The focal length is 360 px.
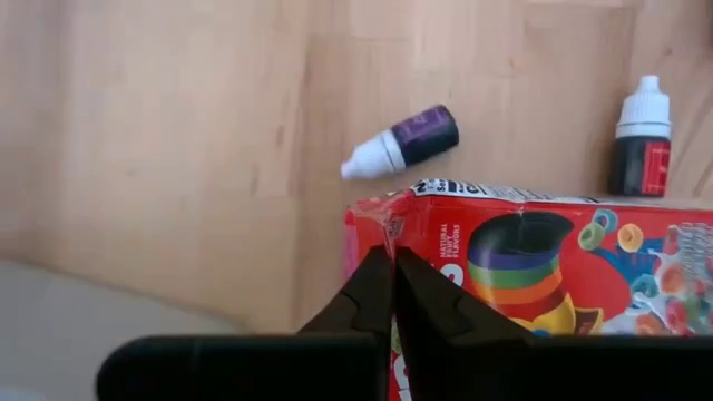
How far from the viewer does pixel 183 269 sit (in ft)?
0.544

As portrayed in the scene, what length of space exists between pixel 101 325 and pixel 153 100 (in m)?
0.107

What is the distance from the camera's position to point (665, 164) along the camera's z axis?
137 mm

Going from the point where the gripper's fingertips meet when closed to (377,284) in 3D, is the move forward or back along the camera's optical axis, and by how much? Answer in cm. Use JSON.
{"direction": "back", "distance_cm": 3.1}

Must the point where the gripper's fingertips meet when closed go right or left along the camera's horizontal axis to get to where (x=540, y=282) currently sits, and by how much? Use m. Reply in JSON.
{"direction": "right", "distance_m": 0.050}

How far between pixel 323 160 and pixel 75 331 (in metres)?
0.142

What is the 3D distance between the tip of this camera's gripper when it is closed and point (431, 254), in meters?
0.014

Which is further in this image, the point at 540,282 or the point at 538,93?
the point at 538,93

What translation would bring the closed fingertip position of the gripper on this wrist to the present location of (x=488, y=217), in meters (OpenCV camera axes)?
(0.031, -0.015, 0.004)

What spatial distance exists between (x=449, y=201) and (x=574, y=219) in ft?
0.144

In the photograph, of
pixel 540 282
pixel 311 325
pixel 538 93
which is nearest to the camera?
pixel 311 325

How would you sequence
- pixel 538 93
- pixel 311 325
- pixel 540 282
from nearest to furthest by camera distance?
pixel 311 325
pixel 540 282
pixel 538 93

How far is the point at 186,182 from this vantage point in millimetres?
164

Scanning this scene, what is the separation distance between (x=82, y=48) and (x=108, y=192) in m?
0.067

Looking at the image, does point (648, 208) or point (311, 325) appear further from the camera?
point (648, 208)

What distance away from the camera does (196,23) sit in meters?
0.160

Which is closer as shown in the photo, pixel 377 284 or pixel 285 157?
pixel 377 284

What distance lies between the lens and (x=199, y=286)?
16.6cm

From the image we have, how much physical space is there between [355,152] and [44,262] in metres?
0.157

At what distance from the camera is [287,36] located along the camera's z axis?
0.520ft

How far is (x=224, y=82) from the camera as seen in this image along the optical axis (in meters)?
0.161

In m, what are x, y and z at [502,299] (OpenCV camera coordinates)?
(0.047, 0.031, 0.117)

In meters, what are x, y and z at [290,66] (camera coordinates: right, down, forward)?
(-0.031, -0.061, 0.159)

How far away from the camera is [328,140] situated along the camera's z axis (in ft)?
0.524

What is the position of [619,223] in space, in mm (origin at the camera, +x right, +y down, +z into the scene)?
(88, 7, 121)

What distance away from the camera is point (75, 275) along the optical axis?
0.550ft

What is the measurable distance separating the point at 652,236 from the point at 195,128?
7.28 inches
